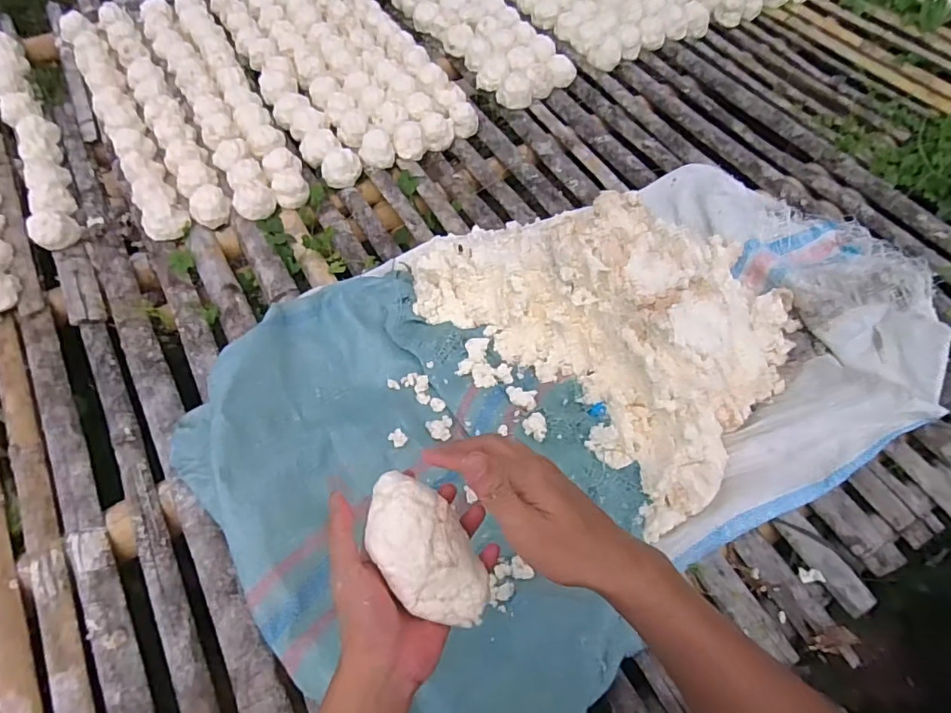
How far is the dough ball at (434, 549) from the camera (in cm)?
40.3
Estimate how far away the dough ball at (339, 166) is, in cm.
103.7
